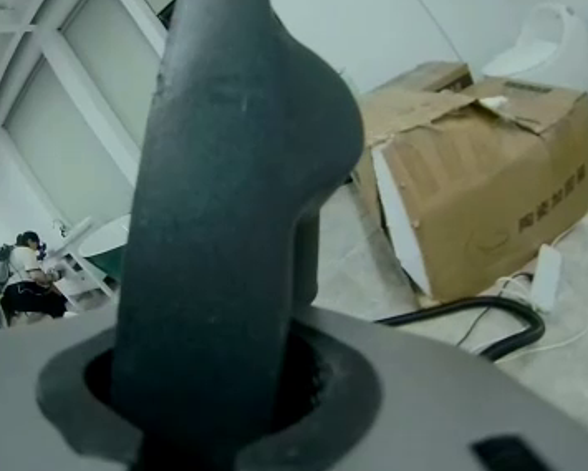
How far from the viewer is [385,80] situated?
1414 millimetres

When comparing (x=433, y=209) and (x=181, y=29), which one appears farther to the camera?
(x=433, y=209)

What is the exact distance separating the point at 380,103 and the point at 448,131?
308 millimetres

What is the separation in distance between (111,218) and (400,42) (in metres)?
3.065

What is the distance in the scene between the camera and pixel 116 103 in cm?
158.5

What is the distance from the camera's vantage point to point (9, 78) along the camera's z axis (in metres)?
1.138

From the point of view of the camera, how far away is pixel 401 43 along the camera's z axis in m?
1.280

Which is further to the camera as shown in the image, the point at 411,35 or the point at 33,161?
the point at 33,161

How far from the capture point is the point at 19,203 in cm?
207.3

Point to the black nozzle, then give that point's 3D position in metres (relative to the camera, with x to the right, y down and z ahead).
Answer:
(222, 155), at (-0.016, -0.018, 0.053)

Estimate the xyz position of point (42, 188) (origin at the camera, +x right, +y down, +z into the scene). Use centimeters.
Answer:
(-313.1, -40.4, 210.0)

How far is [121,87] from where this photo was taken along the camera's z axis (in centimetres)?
149.9

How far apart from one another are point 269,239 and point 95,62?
8.356 feet

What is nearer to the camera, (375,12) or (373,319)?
(373,319)

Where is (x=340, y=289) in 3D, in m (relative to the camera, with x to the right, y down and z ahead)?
(0.214, 0.247, 1.218)

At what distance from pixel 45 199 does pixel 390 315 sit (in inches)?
143.99

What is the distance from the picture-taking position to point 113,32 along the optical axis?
1203 millimetres

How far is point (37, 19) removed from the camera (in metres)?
0.854
